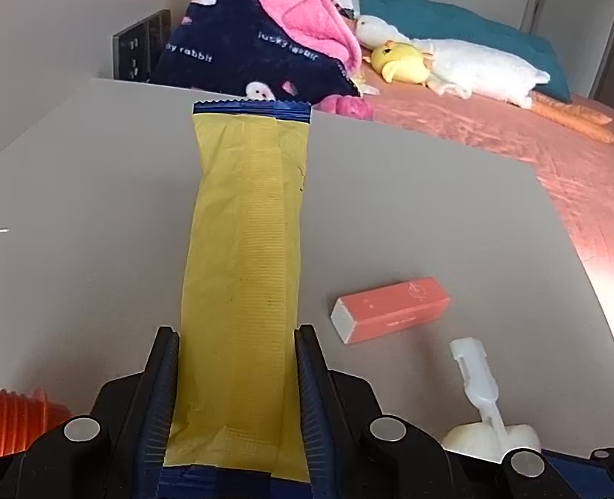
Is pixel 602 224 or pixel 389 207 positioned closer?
pixel 389 207

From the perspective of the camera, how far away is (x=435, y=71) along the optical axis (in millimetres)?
1499

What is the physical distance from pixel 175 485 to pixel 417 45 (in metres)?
1.710

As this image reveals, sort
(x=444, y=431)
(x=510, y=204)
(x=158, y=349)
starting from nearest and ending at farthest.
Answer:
1. (x=158, y=349)
2. (x=444, y=431)
3. (x=510, y=204)

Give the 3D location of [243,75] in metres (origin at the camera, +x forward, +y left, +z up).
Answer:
(0.553, 0.076, 0.221)

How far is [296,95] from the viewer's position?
569mm

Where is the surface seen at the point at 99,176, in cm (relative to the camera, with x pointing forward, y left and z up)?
(31.0, 15.0, 5.4)

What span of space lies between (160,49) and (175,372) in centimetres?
59.9

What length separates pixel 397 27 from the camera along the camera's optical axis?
1660 millimetres

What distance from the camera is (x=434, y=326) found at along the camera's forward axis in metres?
0.261

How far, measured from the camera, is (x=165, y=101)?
1.383 ft

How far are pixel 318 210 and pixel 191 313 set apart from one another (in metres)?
0.217

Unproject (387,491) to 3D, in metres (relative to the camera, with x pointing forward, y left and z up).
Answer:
(0.071, -0.015, -0.041)

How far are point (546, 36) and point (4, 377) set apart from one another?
458.1 centimetres

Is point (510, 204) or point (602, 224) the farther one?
point (602, 224)

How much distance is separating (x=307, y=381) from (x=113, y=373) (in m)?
0.135

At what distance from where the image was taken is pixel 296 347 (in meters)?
0.114

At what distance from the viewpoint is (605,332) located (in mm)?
286

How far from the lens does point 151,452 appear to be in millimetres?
77

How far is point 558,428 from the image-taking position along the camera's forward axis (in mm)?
218

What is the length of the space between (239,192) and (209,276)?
31 millimetres

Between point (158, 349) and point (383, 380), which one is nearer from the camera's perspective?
point (158, 349)

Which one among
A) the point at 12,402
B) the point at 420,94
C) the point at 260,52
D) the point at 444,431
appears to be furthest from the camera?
the point at 420,94
